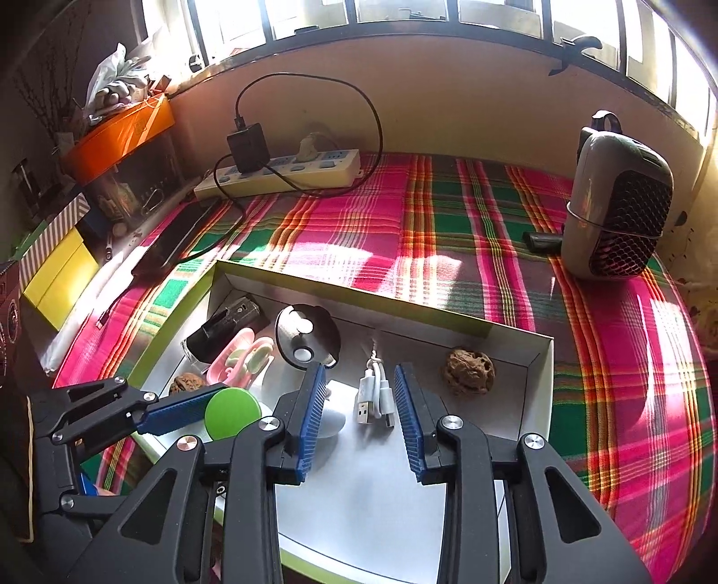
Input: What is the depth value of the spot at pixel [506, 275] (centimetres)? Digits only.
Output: 20.4
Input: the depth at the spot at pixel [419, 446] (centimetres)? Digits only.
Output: 7.2
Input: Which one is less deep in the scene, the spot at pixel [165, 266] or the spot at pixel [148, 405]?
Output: spot at pixel [148, 405]
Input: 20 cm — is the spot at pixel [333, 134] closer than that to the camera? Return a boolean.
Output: false
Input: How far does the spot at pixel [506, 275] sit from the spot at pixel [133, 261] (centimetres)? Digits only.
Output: 45.8
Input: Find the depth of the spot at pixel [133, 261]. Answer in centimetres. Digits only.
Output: 29.9
